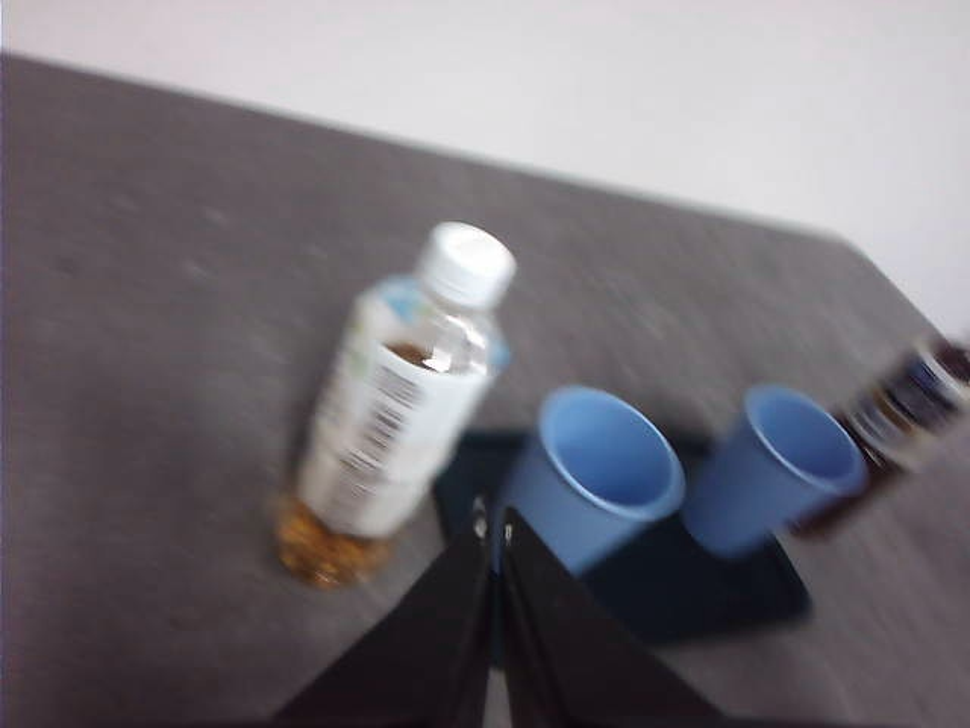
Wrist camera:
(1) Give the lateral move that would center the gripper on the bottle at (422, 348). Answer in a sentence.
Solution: I'd say 3.0 cm left.
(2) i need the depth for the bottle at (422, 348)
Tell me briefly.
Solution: 26.4 cm, roughly.
